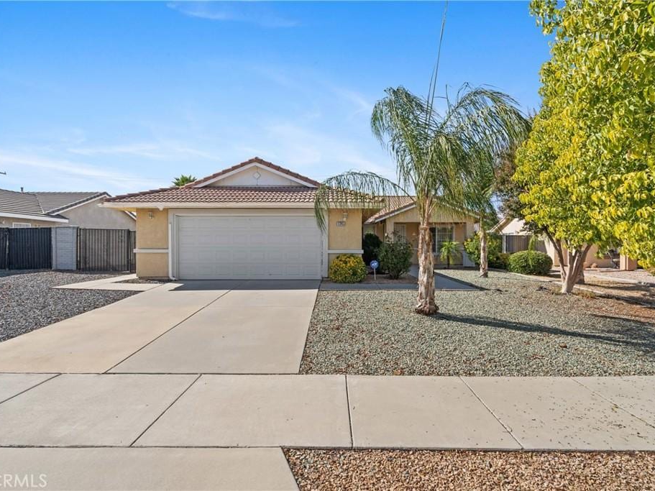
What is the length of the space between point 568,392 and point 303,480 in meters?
3.48

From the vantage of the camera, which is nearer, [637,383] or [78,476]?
[78,476]

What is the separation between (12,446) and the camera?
3.52 meters

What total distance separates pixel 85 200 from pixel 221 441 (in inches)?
1118

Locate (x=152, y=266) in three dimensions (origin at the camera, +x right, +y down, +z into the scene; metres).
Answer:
(-6.71, 0.80, 14.48)

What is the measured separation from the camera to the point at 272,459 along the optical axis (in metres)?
3.27

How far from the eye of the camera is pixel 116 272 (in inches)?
690

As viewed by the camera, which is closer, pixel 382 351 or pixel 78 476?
pixel 78 476

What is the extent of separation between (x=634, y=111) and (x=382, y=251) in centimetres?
1136

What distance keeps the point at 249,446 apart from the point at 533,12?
26.5 ft

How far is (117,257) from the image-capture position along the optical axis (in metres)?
18.2

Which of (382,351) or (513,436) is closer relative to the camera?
(513,436)

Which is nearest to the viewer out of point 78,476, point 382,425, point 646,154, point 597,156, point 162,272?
point 78,476

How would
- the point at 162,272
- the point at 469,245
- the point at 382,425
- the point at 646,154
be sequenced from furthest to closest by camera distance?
the point at 469,245 > the point at 162,272 > the point at 646,154 > the point at 382,425

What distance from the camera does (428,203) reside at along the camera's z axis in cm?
794

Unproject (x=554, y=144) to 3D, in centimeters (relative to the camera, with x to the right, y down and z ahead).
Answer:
(559, -247, 903)

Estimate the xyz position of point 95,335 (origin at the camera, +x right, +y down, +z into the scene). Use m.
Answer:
(-4.28, 1.66, 7.01)

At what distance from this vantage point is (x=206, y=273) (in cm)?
1433

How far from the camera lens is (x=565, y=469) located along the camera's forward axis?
3.11 metres

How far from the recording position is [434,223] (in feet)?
68.1

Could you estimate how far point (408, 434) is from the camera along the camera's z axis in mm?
3601

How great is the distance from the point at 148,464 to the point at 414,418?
2.53m

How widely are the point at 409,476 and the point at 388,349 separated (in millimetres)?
3085
